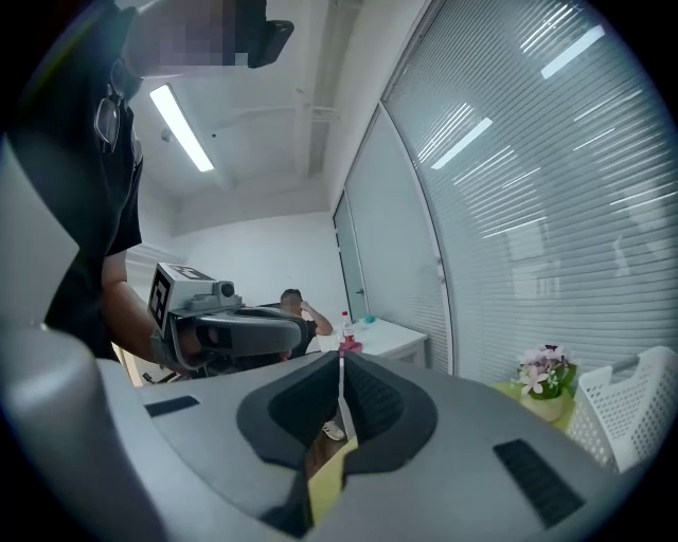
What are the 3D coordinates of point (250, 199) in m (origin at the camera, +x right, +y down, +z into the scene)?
(-1.687, -1.406, 2.586)

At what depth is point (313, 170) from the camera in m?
2.874

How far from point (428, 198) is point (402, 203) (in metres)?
0.226

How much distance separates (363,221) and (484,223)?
115.6 cm

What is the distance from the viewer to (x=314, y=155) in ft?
8.188

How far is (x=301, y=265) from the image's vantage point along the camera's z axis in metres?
2.649

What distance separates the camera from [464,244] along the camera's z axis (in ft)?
1.887

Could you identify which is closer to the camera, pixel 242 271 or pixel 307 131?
pixel 307 131

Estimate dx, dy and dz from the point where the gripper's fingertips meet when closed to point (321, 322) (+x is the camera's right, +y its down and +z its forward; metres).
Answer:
(-0.152, 0.337, 1.161)

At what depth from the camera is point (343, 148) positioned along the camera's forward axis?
161.5 centimetres

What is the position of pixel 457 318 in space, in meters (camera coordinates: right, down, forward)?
(0.566, 0.212, 0.664)

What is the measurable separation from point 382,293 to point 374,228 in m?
0.586

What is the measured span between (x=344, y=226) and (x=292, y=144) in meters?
1.709

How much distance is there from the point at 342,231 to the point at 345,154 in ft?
3.481

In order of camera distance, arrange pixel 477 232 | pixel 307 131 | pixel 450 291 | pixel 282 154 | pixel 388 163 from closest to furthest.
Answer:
pixel 477 232, pixel 450 291, pixel 388 163, pixel 307 131, pixel 282 154

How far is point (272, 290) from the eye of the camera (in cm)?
251.0

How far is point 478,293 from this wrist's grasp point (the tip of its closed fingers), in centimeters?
72.5

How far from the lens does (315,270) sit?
2680mm

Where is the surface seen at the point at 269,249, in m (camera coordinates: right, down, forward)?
(-1.217, -0.434, 2.570)

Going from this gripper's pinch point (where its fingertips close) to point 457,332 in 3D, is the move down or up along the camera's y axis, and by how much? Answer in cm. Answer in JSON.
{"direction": "down", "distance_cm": 23.8}

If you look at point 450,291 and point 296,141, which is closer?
point 450,291

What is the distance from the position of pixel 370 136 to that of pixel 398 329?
1.542 meters

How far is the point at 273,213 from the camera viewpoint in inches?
104.50

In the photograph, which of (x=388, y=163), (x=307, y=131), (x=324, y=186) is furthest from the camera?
(x=324, y=186)

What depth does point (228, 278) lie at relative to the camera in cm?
235.7

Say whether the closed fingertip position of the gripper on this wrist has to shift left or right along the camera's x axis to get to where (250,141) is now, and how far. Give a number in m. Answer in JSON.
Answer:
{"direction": "left", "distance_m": 1.371}

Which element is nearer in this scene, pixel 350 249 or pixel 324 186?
pixel 350 249
